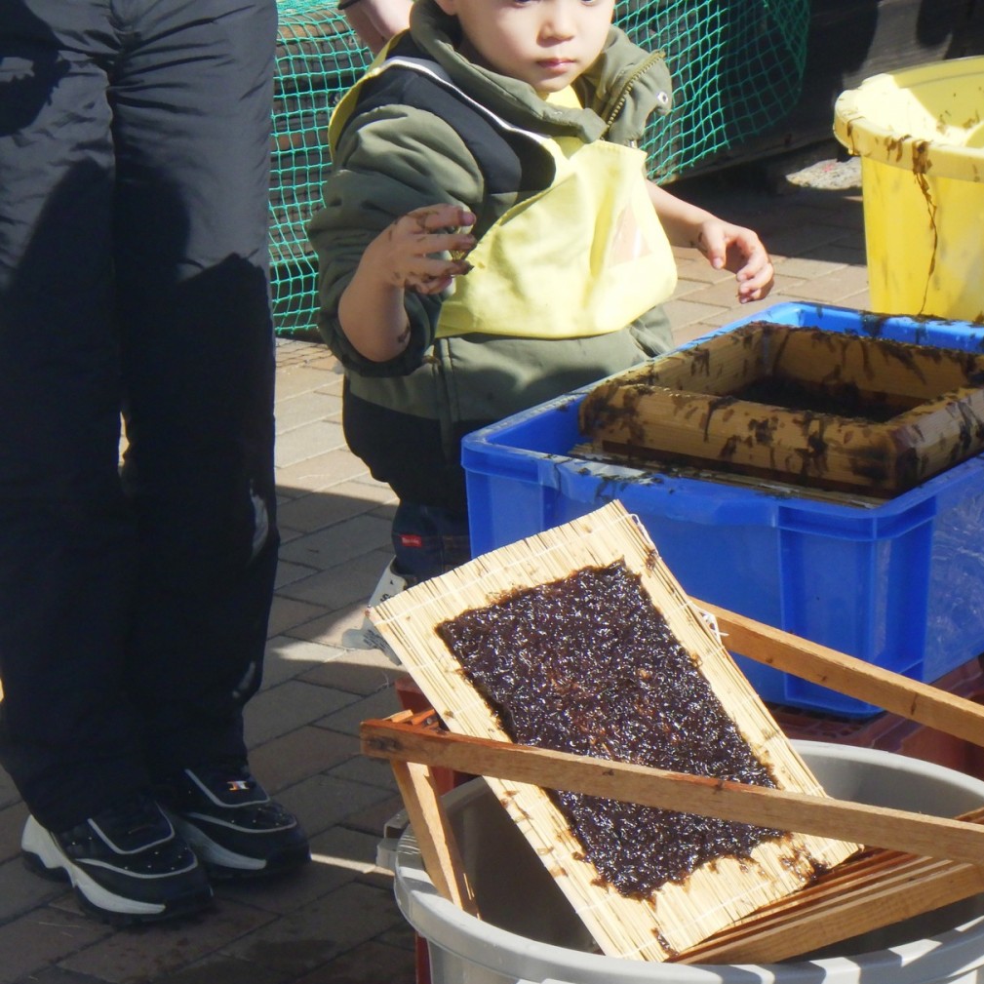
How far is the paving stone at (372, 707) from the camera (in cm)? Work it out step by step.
Endpoints: (321, 729), (413, 683)
Physical size ≈ 22.1 cm
Size in pixels = √((413 − 321)² + (729 − 683)²) = 103 px
Focal length ≈ 1710 px
Depth = focal length × physical size ÷ size in pixels = 1710 × 22.1 ÷ 103 = 366.9 cm
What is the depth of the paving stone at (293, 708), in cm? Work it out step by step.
Endpoints: (249, 741), (354, 697)
Physical size ≈ 24.7 cm
Size in pixels = √((354 − 249)² + (741 − 697)²) = 114 px
Depth = focal length × physical size ÷ size in pixels = 1710 × 24.7 ÷ 114 = 370.5 cm
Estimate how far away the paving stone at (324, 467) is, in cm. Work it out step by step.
Endpoints: (276, 480), (366, 468)
Physical size ≈ 26.1 cm
Size in pixels = √((366 − 276)² + (480 − 468)²) = 91 px
Depth = focal length × physical size ÷ size in pixels = 1710 × 26.1 ÷ 91 = 490.5 cm
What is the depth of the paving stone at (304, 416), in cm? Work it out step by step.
Endpoints: (276, 419), (340, 406)
Physical size ≈ 20.7 cm
Size in pixels = √((340 − 276)² + (419 − 406)²) = 65 px
Depth = focal length × physical size ÷ size in pixels = 1710 × 20.7 ÷ 65 = 544.6 cm
